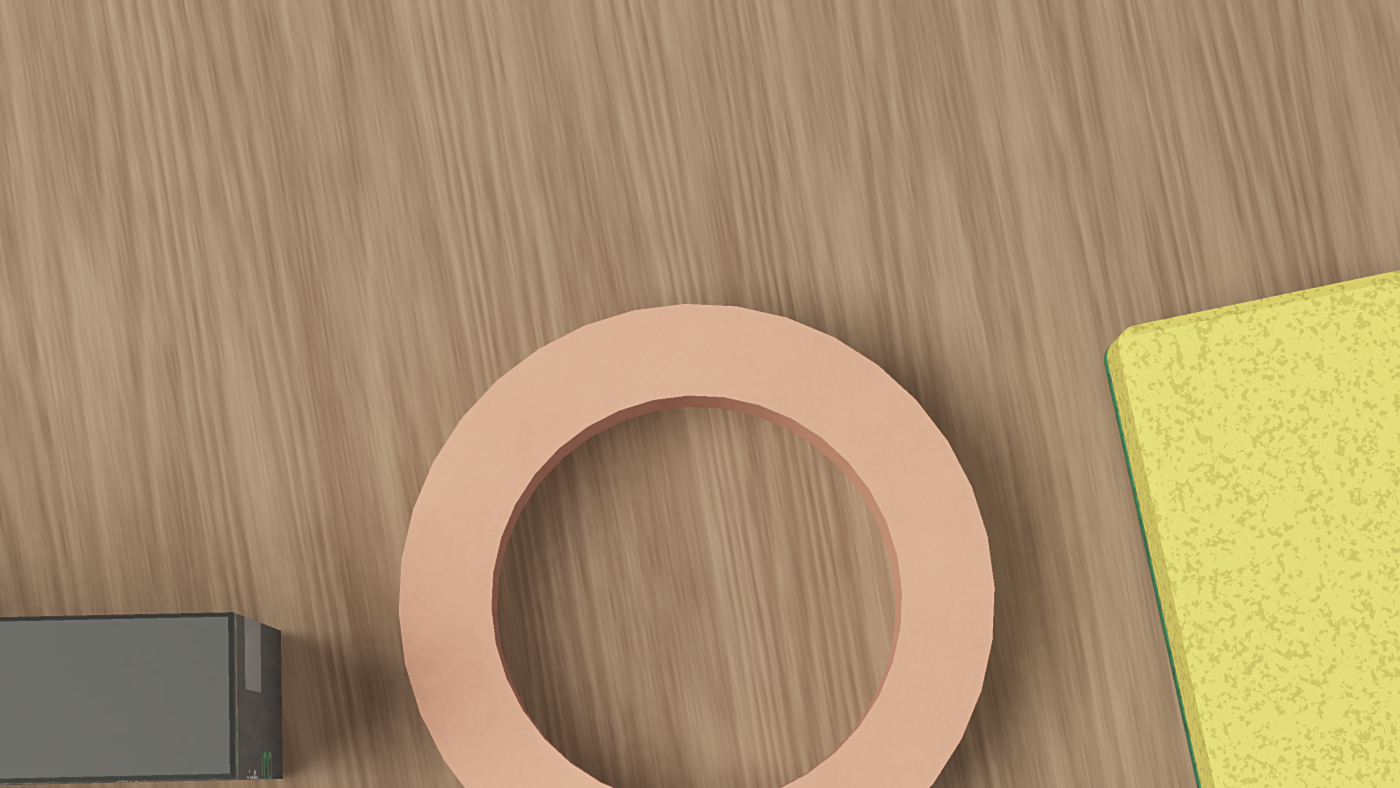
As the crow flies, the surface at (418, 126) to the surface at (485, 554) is 8.8 cm.
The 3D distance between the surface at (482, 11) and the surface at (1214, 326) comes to 15.4 cm.
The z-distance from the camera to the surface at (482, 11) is 81.4 cm.
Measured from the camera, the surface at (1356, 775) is 77.0 cm away.
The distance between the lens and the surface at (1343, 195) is 81.1 cm.
